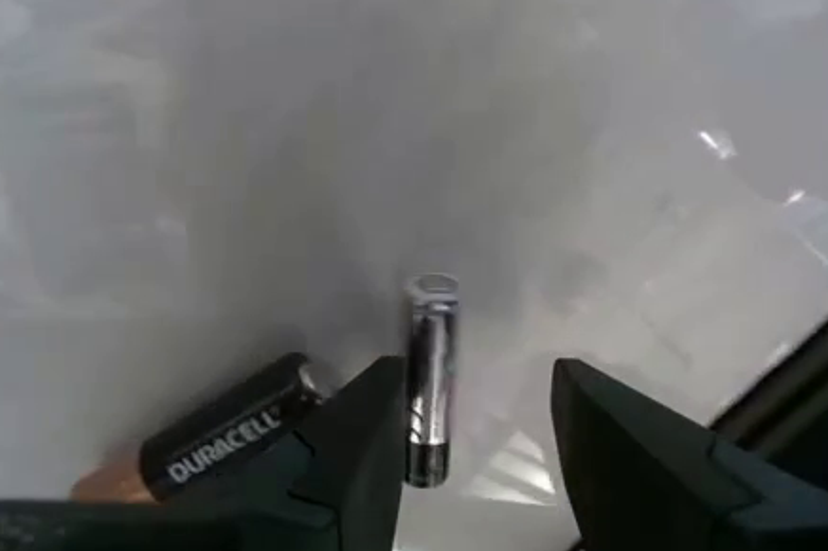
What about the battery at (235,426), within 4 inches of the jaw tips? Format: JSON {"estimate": true}
